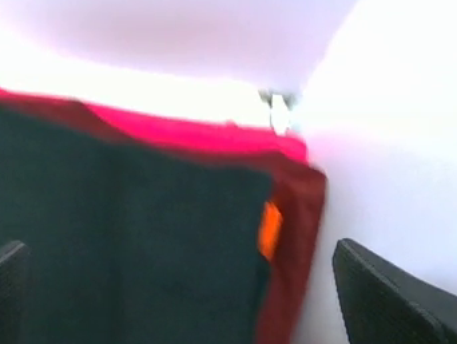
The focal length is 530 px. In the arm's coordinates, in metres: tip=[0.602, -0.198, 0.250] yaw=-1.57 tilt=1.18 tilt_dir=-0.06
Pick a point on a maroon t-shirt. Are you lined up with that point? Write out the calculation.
Maroon t-shirt: pixel (293, 261)
Where the gripper would land if lowered straight down: (147, 303)
Offset right in the picture ≈ 0.095 m
Offset up in the picture ≈ 0.029 m
Picture right, in the arm's axes = (cos(yaw), sin(yaw)) = (cos(-1.57), sin(-1.57)) = (0.001, -1.000)
Picture up, in the arm's axes = (-sin(yaw), cos(yaw)) = (1.000, 0.001)
Move = offset right * picture right + offset up * picture up = 0.095 * (0.001, -1.000) + 0.029 * (1.000, 0.001) = (0.029, -0.095) m
New position = tip + move = (0.602, -0.198) + (0.029, -0.095) = (0.631, -0.293) m
Length of the move = sqrt(0.029^2 + (-0.095)^2) = 0.099 m
Lined up (within 0.02 m)? 0.099 >= 0.02, so no
